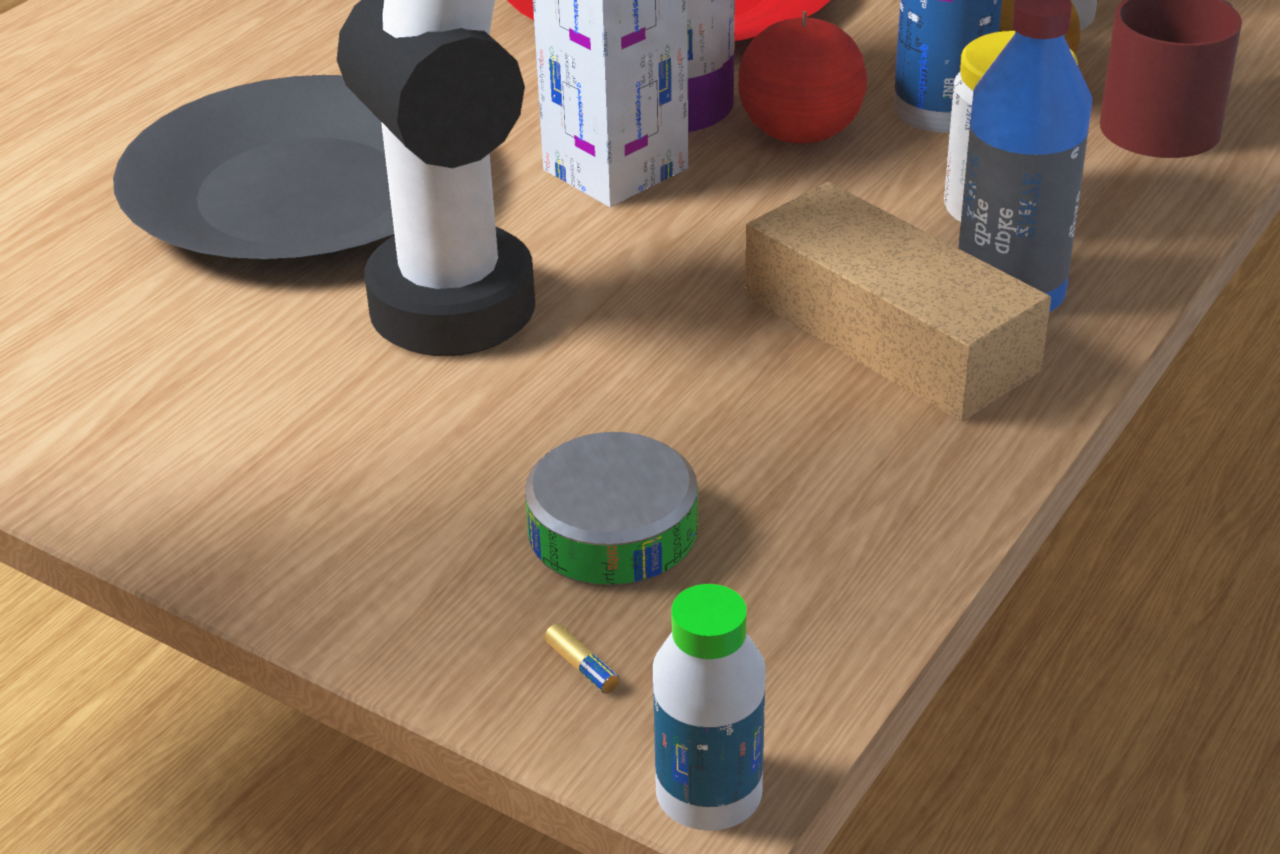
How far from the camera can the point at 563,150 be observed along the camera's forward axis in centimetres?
122.6

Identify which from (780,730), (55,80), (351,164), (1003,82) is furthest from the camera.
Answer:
(55,80)

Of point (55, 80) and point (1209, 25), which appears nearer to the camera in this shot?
point (1209, 25)

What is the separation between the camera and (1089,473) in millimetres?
1039

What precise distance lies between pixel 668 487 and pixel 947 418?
0.182 meters

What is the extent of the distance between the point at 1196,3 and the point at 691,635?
0.698 meters

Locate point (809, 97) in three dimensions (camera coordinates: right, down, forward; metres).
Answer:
(0.107, -0.208, 1.223)

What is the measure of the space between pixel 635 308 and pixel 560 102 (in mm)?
161

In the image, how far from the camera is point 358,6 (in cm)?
103.3

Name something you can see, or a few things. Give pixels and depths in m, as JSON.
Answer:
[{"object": "can", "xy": [612, 508], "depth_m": 0.933}, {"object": "mug", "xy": [1169, 77], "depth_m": 1.214}]

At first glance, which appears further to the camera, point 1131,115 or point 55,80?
point 55,80

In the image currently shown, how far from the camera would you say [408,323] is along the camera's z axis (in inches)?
42.57

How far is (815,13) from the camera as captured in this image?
1.422 m

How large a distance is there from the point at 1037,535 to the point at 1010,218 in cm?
19.1

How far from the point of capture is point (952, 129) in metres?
1.163

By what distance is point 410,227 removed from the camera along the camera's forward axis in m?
1.066

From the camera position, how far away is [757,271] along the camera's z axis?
3.659 feet

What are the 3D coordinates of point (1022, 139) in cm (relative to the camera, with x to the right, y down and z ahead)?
(20.6, -15.4, 104.1)
